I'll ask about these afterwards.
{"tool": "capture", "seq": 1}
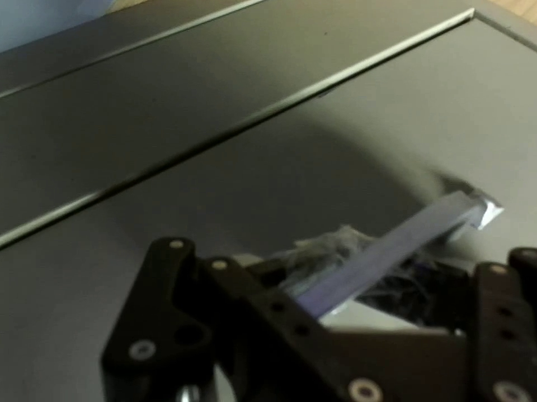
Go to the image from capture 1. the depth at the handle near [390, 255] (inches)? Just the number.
5

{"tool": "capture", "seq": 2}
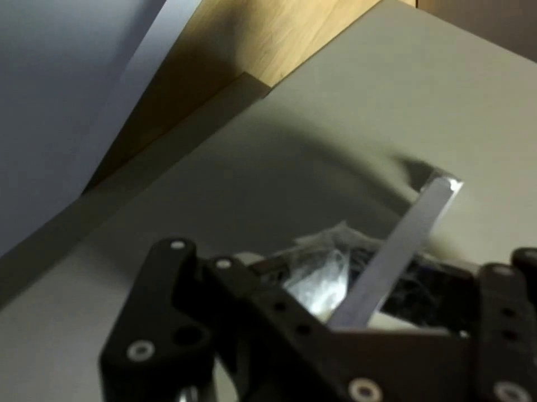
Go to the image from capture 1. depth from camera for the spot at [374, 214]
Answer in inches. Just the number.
7

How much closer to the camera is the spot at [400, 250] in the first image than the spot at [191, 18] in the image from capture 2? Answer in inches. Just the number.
7

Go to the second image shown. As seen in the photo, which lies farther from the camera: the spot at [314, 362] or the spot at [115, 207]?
spot at [115, 207]

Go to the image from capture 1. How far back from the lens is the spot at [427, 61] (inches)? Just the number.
9

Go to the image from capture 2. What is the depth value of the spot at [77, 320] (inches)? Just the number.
11

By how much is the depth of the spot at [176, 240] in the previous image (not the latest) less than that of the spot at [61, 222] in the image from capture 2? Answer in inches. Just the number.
8

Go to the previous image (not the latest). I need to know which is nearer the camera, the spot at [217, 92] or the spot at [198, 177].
spot at [198, 177]

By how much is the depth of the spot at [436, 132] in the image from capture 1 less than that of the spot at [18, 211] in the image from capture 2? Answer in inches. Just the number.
7

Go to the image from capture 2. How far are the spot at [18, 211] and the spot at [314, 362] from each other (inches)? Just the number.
16

